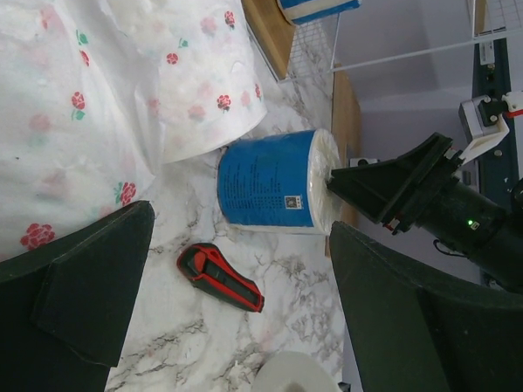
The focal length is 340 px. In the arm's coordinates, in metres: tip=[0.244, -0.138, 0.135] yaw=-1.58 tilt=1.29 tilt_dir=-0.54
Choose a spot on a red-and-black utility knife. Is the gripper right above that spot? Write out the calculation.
Red-and-black utility knife: at (202, 263)
Where the gripper would land: (59, 227)
Offset right in the picture ≈ 0.125 m
Offset up in the picture ≈ -0.033 m
Picture right, in the arm's axes = (cos(yaw), sin(yaw)) = (cos(-1.58), sin(-1.58)) = (-0.009, -1.000)
Picture up, in the arm's axes = (-sin(yaw), cos(yaw)) = (1.000, -0.009)
Move = offset right · picture right + offset up · picture up = 0.125 · (-0.009, -1.000) + (-0.033) · (1.000, -0.009) = (-0.034, -0.125) m
Target = tip + move = (0.244, -0.138) + (-0.034, -0.125) = (0.210, -0.263) m
Length of the move = √((-0.034)² + (-0.125)²) = 0.130 m
Lined up (within 0.02 m)? 0.130 ≥ 0.02, so no
